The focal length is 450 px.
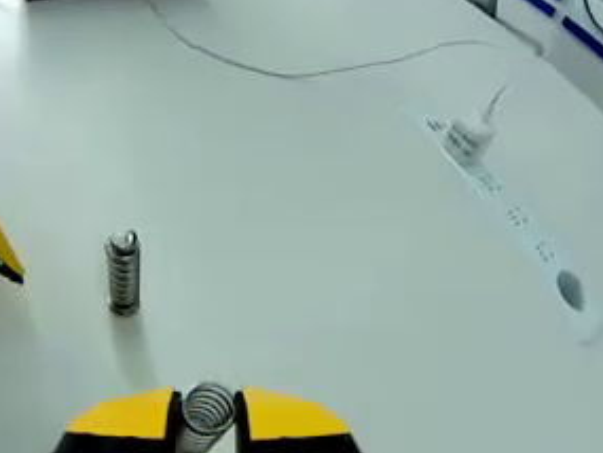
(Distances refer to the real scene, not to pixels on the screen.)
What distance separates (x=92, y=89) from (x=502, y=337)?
0.367 m

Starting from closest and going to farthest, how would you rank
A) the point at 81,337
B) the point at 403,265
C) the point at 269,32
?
1. the point at 81,337
2. the point at 403,265
3. the point at 269,32

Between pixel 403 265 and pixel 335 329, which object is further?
pixel 403 265

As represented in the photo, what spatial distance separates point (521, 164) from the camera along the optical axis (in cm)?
45.5

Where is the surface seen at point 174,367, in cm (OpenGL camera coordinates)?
(-5.9, -7.0, -20.4)

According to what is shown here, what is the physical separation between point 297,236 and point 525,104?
491 mm

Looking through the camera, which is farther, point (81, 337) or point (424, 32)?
point (424, 32)

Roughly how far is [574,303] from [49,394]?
0.385 m

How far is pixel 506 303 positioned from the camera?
305 millimetres

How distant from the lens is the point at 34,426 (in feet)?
0.524

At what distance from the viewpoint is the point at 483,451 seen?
0.222 meters

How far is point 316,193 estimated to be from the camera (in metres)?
0.318

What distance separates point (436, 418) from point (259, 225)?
0.530ft

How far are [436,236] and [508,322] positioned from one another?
87 mm

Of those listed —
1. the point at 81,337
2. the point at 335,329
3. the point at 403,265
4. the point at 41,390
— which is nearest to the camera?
the point at 41,390

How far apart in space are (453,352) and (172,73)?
12.64 inches

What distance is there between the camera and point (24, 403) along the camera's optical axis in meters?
0.164

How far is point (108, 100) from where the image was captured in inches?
12.63

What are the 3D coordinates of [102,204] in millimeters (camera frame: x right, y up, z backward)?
(-121, 12, -254)

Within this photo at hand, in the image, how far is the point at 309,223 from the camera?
297mm

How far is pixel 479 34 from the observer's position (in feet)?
2.520

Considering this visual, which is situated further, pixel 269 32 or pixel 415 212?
pixel 269 32

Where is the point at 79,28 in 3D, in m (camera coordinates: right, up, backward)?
(-0.223, 0.204, -0.383)
